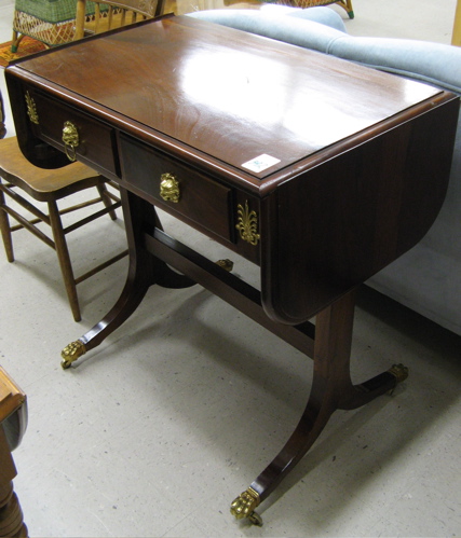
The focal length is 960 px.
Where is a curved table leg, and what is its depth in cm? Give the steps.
Position in the image: (320, 400)
Opposite edges: (251, 521), (354, 294)
Size in the image = √((354 − 251)² + (521 − 294)²) = 249 px
True size ≈ 51.4 cm
Depth = focal length × true size / size in the image = 960 × 51.4 / 249 = 198.2 cm
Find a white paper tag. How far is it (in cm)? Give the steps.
Position in the image: (260, 163)
Opposite edges: (243, 167), (279, 159)
Size in the image = √((279 − 243)² + (167 − 159)²) = 37 px
True size ≈ 6.0 cm
Depth = focal length × true size / size in the image = 960 × 6.0 / 37 = 155.7 cm
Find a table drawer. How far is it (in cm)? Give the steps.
Position in the image: (177, 188)
Opposite edges: (120, 149), (234, 225)
Size in the image = √((234 − 120)² + (225 − 149)²) = 137 px
True size ≈ 24.7 cm
Depth = focal length × true size / size in the image = 960 × 24.7 / 137 = 173.1 cm
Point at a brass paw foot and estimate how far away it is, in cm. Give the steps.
Position in the image: (247, 507)
Opposite edges: (244, 492), (251, 522)
Size in the image = √((251 − 244)² + (522 − 492)²) = 31 px
True size ≈ 6.2 cm
Depth = focal length × true size / size in the image = 960 × 6.2 / 31 = 192.0 cm
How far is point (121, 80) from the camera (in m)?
1.912
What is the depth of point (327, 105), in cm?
173.7
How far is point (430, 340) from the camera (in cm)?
234.4
